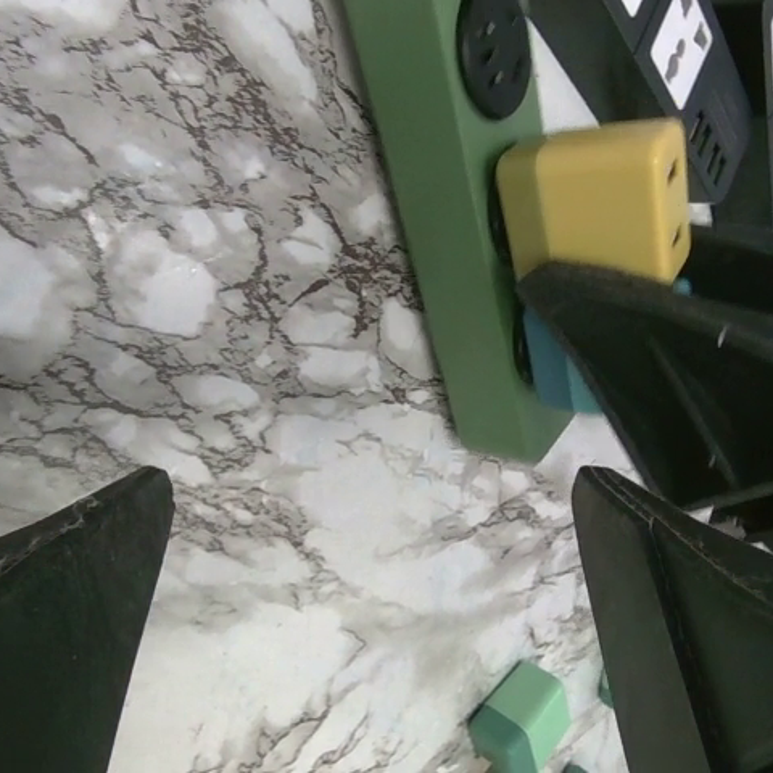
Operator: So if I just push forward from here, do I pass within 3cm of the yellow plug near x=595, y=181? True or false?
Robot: False.
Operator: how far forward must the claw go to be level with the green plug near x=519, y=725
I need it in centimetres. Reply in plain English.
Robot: Measured along the approach axis, the fingertips are short of the green plug near x=519, y=725 by 0.8cm.
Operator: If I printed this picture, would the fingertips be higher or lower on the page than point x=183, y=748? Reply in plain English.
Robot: In the picture, the fingertips appear higher than point x=183, y=748.
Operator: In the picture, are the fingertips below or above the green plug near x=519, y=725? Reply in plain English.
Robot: The fingertips appear above the green plug near x=519, y=725 in the picture.
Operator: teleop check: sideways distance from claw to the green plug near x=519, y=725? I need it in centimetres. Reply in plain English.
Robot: The arm's lateral step to align the jaws with the green plug near x=519, y=725 is 5.8cm right.
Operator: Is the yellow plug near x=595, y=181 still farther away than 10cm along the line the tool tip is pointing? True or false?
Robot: False.
